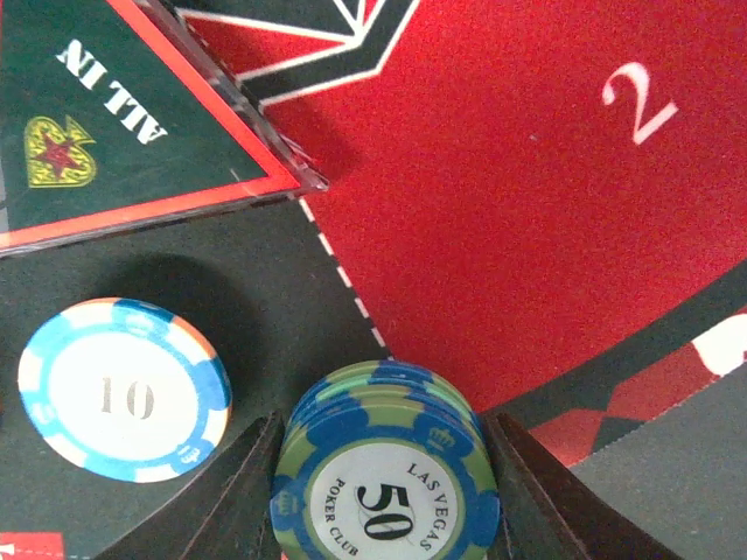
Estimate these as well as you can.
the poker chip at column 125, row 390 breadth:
4.0 centimeters
